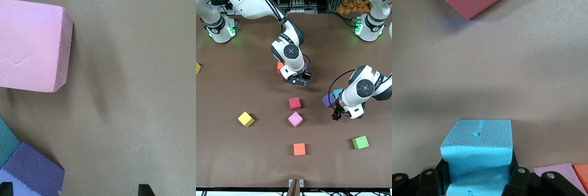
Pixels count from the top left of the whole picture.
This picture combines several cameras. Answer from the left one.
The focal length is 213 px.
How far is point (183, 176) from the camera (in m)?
0.242
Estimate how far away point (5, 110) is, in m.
0.226
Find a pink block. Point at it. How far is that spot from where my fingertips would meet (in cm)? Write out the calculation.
Where the fingertips would meet: pixel (76, 194), depth ≈ 16.4 cm
Pink block: pixel (19, 49), depth ≈ 15.0 cm
Ahead = object depth − fingertip depth = 15.0 − 16.4 = -1.4 cm
Right of the fingertips ≈ -3.9 cm
Down from the fingertips ≈ -10.9 cm
Straight-line distance = √(ahead² + right² + down²) = √((-1.4)² + (-3.9)² + (-10.9)²) = 11.7 cm
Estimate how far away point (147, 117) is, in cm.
22.3
